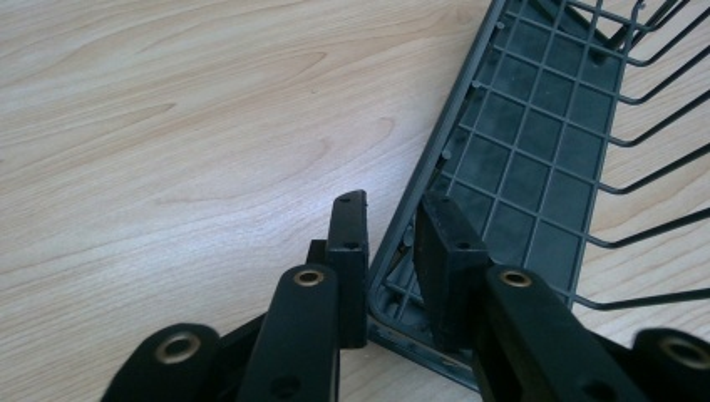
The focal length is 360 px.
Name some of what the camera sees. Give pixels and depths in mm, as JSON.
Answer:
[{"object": "basket", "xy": [535, 168], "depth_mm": 184}]

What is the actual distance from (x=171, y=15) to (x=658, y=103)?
33.0 centimetres

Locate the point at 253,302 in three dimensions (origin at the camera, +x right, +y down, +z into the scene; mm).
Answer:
(-50, 49, 177)

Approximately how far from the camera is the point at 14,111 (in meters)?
0.205

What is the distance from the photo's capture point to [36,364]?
16.0cm

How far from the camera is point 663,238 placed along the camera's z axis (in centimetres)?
20.6

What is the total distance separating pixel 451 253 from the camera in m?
0.074

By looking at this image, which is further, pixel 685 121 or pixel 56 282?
pixel 685 121

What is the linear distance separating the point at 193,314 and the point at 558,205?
186 millimetres

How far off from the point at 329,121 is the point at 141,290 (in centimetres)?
13.3

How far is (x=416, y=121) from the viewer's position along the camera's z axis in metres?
0.222

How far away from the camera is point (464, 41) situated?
0.248 m

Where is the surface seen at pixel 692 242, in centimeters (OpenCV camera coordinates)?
(19.3, 2.3, 20.7)

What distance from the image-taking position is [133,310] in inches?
6.74

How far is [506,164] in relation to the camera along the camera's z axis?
0.596 feet

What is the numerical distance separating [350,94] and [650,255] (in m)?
0.195

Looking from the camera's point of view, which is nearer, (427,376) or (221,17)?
(427,376)
